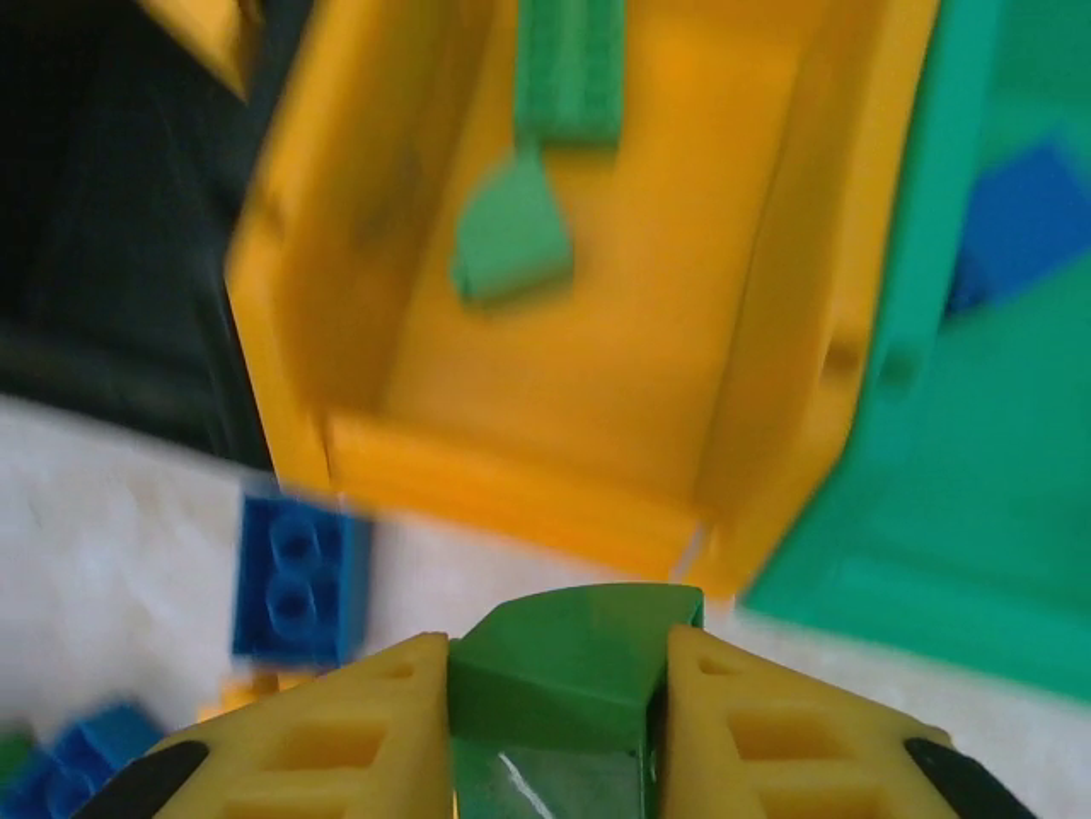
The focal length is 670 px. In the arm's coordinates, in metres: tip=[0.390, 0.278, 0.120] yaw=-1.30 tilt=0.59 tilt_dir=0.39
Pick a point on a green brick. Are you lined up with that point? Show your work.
Green brick: at (577, 657)
Spot straight below the gripper: (550, 670)
Gap right in the picture ≈ 0.004 m
Gap up in the picture ≈ 0.006 m
Picture right, in the arm's axes = (cos(yaw), sin(yaw)) = (cos(-1.30), sin(-1.30)) = (0.267, -0.964)
Picture up, in the arm's axes = (-sin(yaw), cos(yaw)) = (0.964, 0.267)
Move = gap right × picture right + gap up × picture up = 0.004 × (0.267, -0.964) + 0.006 × (0.964, 0.267) = (0.007, -0.002) m
Goal = tip + move = (0.390, 0.278) + (0.007, -0.002) = (0.397, 0.276) m
Distance to move = √(0.007² + (-0.002)²) = 0.007 m
Lined up (within 0.02 m)? 0.007 < 0.02, so yes
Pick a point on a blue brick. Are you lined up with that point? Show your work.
Blue brick: at (1023, 222)
Spot straight below the gripper: (550, 670)
Gap right in the picture ≈ 0.117 m
Gap up in the picture ≈ 0.095 m
Picture right, in the arm's axes = (cos(yaw), sin(yaw)) = (cos(-1.30), sin(-1.30)) = (0.267, -0.964)
Picture up, in the arm's axes = (-sin(yaw), cos(yaw)) = (0.964, 0.267)
Move = gap right × picture right + gap up × picture up = 0.117 × (0.267, -0.964) + 0.095 × (0.964, 0.267) = (0.123, -0.087) m
Goal = tip + move = (0.390, 0.278) + (0.123, -0.087) = (0.513, 0.191) m
Distance to move = √(0.123² + (-0.087)²) = 0.151 m
Lined up (within 0.02 m)? 0.151 ≥ 0.02, so no
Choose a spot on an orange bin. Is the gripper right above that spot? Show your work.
Orange bin: at (512, 487)
Spot straight below the gripper: (550, 670)
Gap right in the picture ≈ -0.013 m
Gap up in the picture ≈ 0.028 m
Picture right, in the arm's axes = (cos(yaw), sin(yaw)) = (cos(-1.30), sin(-1.30)) = (0.267, -0.964)
Picture up, in the arm's axes = (-sin(yaw), cos(yaw)) = (0.964, 0.267)
Move = gap right × picture right + gap up × picture up = -0.013 × (0.267, -0.964) + 0.028 × (0.964, 0.267) = (0.024, 0.020) m
Goal = tip + move = (0.390, 0.278) + (0.024, 0.020) = (0.414, 0.298) m
Distance to move = √(0.024² + 0.020²) = 0.031 m
Lined up (within 0.02 m)? 0.031 ≥ 0.02, so no
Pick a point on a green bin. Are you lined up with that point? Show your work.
Green bin: at (955, 512)
Spot straight below the gripper: (550, 670)
Gap right in the picture ≈ 0.111 m
Gap up in the picture ≈ 0.021 m
Picture right, in the arm's axes = (cos(yaw), sin(yaw)) = (cos(-1.30), sin(-1.30)) = (0.267, -0.964)
Picture up, in the arm's axes = (-sin(yaw), cos(yaw)) = (0.964, 0.267)
Move = gap right × picture right + gap up × picture up = 0.111 × (0.267, -0.964) + 0.021 × (0.964, 0.267) = (0.050, -0.101) m
Goal = tip + move = (0.390, 0.278) + (0.050, -0.101) = (0.440, 0.177) m
Distance to move = √(0.050² + (-0.101)²) = 0.113 m
Lined up (within 0.02 m)? 0.113 ≥ 0.02, so no
